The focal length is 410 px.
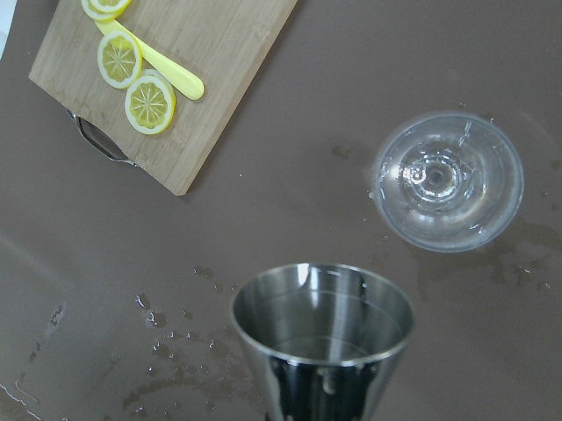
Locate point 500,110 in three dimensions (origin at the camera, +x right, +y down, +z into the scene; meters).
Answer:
(0.185, -0.087, 0.345)

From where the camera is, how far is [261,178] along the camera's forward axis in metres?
0.421

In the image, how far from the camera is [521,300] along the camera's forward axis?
358 millimetres

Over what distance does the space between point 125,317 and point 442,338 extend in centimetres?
36.1

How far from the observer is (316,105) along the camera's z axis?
1.290 ft

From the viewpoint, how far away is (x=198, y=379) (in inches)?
18.74

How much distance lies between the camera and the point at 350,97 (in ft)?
1.254

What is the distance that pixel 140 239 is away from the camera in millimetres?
477

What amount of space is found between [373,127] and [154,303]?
0.318 m

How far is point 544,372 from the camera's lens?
1.175 ft

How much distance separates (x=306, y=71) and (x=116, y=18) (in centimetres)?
21.3

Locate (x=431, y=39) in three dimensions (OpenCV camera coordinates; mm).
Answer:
(130, -150, 354)

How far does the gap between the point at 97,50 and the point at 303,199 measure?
0.893 ft

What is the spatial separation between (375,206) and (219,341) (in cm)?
23.2

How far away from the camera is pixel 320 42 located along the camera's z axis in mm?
384

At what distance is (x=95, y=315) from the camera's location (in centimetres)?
51.4

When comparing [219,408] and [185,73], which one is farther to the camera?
[219,408]

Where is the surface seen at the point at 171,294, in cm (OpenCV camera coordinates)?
(-12.7, 9.5, 47.3)

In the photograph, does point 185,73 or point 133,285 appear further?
point 133,285

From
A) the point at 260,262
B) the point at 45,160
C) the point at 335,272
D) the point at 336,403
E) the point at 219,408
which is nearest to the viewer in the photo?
the point at 336,403

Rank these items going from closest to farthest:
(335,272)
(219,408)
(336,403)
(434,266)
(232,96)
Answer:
(336,403)
(335,272)
(434,266)
(232,96)
(219,408)

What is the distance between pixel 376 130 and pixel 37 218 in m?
0.436
